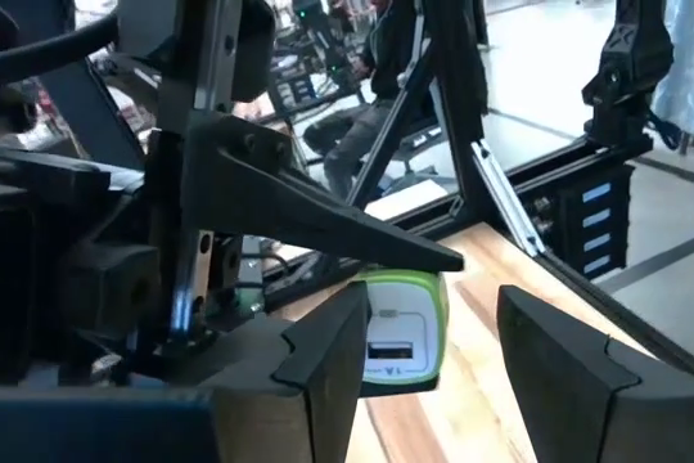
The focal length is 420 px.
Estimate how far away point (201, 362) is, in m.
0.12
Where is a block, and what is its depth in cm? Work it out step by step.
Location: (401, 327)
Edge pixels: (403, 270), (405, 393)
Apparent span = sqrt((405 - 403)**2 + (393 - 270)**2) = 123 px
Real span ~ 3.4 cm
Depth = focal length * real span / apparent span = 420 * 3.4 / 123 = 11.6 cm
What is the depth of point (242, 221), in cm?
10.8
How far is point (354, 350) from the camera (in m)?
0.07
